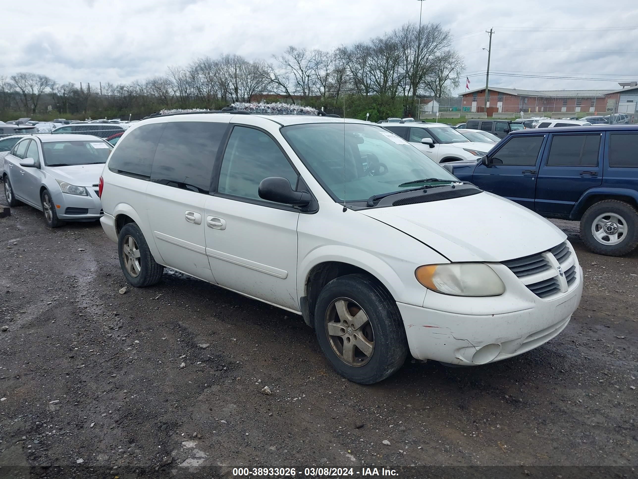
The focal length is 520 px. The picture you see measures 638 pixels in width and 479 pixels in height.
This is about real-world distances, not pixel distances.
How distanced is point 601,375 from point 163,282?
178 inches

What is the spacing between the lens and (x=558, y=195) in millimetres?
7426

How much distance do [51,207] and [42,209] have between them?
0.65m

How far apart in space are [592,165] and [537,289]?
4763 mm

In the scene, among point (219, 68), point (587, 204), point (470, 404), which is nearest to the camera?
point (470, 404)

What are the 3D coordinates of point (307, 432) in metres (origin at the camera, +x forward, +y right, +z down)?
(3.17, -0.07, 1.17)

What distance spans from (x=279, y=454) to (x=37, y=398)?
188 cm

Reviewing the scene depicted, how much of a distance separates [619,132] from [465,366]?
507cm

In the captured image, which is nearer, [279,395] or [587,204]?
[279,395]

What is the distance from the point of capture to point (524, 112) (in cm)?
5631

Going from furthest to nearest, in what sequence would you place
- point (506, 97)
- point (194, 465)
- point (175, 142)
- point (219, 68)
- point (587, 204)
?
point (506, 97), point (219, 68), point (587, 204), point (175, 142), point (194, 465)

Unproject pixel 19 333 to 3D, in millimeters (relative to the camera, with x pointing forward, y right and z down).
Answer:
(4805, -2761, 864)

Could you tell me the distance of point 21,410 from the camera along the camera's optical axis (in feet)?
11.4

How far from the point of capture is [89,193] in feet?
30.4

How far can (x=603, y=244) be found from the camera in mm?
7086

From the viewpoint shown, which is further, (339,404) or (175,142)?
(175,142)

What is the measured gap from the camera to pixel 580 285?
372 cm

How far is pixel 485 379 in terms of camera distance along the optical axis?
12.3 ft

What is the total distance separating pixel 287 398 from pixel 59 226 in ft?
24.8

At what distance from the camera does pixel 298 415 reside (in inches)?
132

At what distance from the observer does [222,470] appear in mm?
2840

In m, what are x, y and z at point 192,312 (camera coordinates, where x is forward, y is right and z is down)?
(5.19, -1.26, 0.73)

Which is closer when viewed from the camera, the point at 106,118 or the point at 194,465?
the point at 194,465
